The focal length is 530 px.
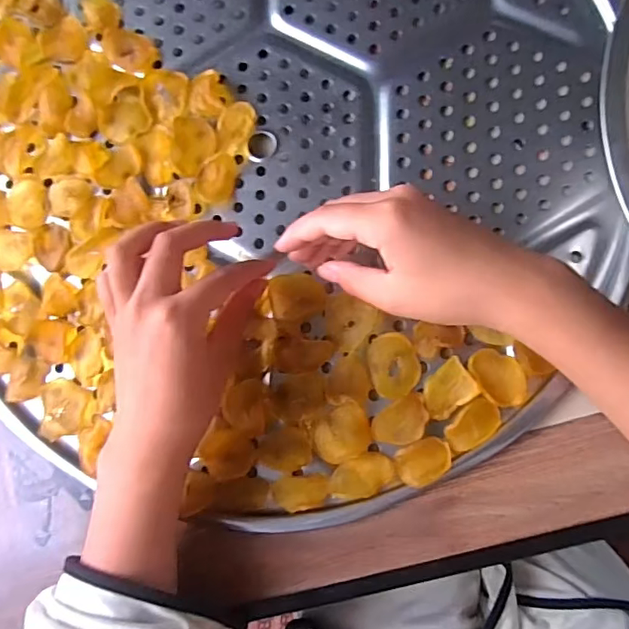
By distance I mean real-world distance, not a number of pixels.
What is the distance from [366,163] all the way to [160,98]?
159mm

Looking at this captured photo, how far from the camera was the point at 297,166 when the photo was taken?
15.07 inches

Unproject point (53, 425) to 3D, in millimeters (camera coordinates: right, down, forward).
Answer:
(-176, 79, 380)

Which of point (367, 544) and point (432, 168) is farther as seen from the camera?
point (432, 168)

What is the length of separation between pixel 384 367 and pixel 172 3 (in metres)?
0.317

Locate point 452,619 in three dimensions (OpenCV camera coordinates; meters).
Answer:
(0.106, 0.232, 0.376)

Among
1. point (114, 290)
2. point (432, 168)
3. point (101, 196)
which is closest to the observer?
point (114, 290)

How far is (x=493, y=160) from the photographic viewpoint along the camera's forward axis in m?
0.356

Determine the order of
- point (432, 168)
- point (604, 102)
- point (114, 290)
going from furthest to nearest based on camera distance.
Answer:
point (432, 168) → point (114, 290) → point (604, 102)

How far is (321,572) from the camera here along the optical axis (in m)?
0.329

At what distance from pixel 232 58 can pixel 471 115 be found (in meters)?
0.180

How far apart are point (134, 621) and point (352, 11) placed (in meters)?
0.422

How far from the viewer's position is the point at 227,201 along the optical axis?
0.387 m

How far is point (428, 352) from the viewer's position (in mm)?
335

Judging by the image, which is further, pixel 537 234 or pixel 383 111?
pixel 383 111

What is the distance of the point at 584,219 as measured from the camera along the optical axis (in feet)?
1.090

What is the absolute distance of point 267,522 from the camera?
1.115ft

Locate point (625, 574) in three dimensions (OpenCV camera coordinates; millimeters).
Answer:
(286, 238, 438)

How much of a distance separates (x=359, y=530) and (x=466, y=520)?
0.068 meters

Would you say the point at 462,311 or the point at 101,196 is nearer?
the point at 462,311

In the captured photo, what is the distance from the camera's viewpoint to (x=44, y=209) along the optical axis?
417 millimetres

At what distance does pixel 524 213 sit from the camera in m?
0.344

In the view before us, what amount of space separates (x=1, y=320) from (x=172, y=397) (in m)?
0.187
